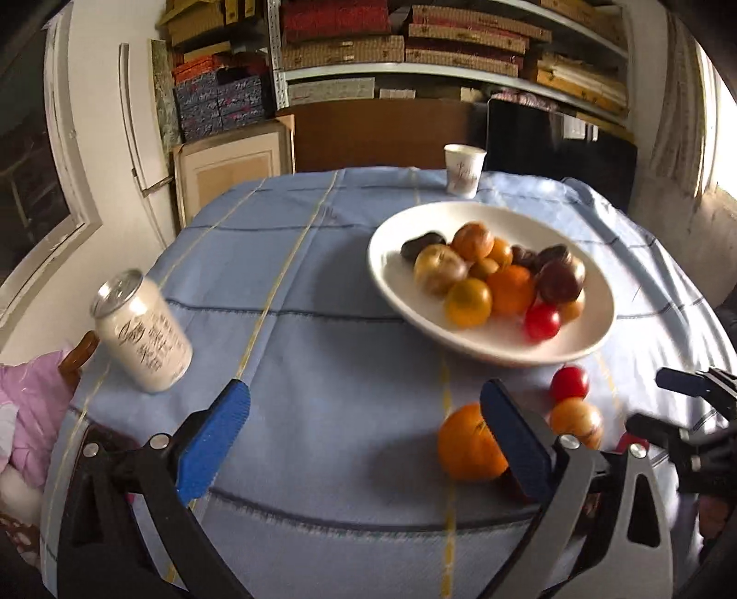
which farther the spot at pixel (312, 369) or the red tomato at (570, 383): The spot at pixel (312, 369)
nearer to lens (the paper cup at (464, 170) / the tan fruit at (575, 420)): The tan fruit
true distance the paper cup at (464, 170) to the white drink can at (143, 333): 19 inches
